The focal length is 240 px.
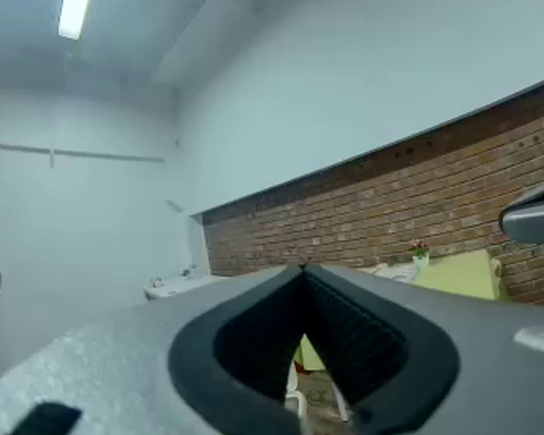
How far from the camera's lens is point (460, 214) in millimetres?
1031

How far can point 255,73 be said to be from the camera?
1.73 metres

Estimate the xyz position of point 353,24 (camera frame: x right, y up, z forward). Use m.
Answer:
(0.496, 1.158, 1.088)

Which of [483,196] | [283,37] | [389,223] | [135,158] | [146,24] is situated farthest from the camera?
[135,158]

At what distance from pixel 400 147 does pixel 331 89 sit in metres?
0.56

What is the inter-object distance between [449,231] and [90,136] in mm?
3148

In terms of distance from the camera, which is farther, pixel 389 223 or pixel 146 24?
pixel 146 24

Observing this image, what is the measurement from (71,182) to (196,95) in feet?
5.29

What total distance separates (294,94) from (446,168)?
1.08 meters

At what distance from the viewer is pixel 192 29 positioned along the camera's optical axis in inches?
70.16

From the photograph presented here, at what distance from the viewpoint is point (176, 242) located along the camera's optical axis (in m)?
2.70

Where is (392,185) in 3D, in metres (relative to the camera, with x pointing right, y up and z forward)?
(0.691, 0.157, 1.264)

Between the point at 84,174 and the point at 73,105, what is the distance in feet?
2.52

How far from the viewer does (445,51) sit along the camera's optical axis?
2.629ft

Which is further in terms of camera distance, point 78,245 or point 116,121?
point 116,121

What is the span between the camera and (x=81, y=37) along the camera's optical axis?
63.81 inches

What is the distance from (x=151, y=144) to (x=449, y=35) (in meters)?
2.96

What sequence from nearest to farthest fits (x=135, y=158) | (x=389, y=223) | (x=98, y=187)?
(x=389, y=223), (x=98, y=187), (x=135, y=158)

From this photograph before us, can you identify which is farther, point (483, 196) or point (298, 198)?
point (298, 198)

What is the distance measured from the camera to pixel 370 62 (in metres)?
1.08

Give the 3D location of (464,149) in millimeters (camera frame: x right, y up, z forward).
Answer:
(972, 292, 957)

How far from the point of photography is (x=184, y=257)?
8.993 feet

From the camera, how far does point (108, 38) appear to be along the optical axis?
174.7 cm
